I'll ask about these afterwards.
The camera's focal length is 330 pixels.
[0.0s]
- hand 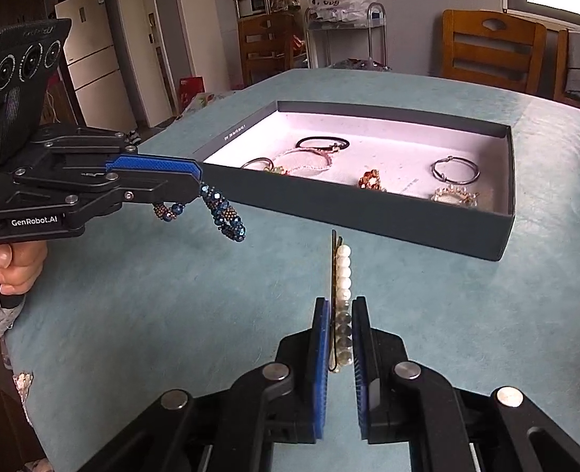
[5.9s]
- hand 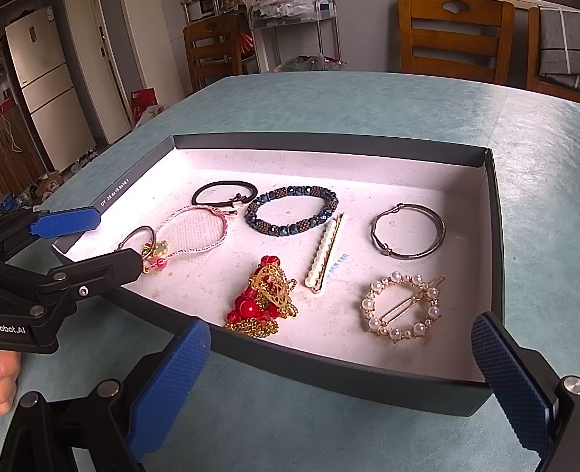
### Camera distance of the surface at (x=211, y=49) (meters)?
Somewhere near 1.488 m.

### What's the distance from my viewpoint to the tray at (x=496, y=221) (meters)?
Depth: 0.143 m.

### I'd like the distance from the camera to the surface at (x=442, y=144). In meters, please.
Looks like 0.202 m.

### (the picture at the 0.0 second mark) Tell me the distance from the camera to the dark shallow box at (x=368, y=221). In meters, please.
Close to 0.235 m.

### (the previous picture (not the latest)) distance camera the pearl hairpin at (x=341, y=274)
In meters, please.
Somewhere near 0.133 m.

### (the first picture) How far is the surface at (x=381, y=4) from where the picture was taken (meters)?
Somewhere near 1.090 m.

